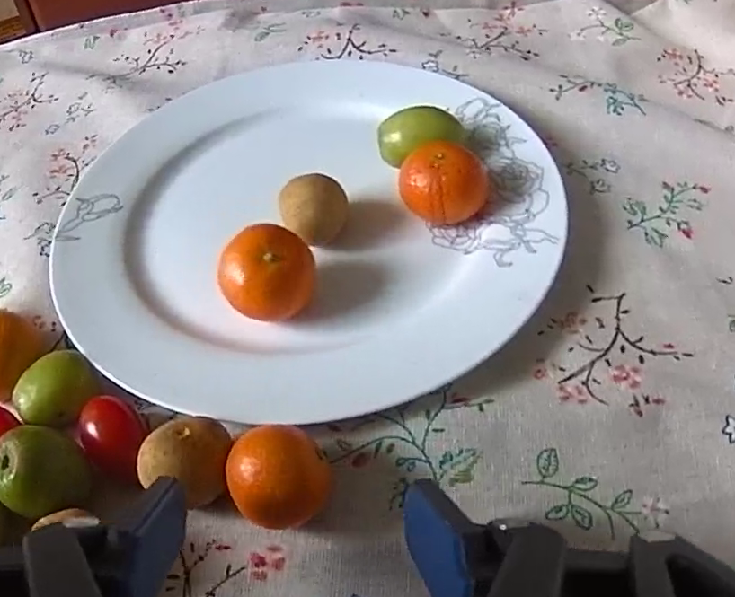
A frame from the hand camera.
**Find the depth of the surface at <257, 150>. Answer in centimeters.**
About 29.8 centimeters

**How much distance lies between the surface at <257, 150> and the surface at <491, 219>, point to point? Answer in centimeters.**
About 11.5 centimeters

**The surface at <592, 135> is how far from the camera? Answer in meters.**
About 0.294 meters

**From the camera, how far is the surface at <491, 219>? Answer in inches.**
About 9.8 inches

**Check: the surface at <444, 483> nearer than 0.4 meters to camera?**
Yes

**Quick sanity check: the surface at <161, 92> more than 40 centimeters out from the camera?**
No

